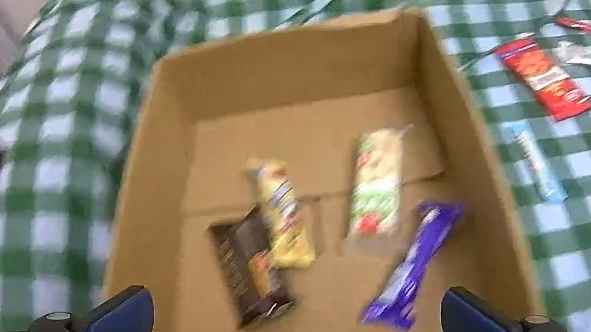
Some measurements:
Prompt: If an object at the centre and the open cardboard box near (467,118) were listed from right to left, would the open cardboard box near (467,118) be listed before or after the centre object?
Response: before

Prompt: Suppose something hits the dark brown bar near (249,268) on the side opposite the purple bar near (414,265). Does the dark brown bar near (249,268) move right or left in the image?
Response: right

Prompt: Reading the photo right to left like a line of Arabic text, do you come to the purple bar near (414,265) after or before the photo's centre?
Response: before

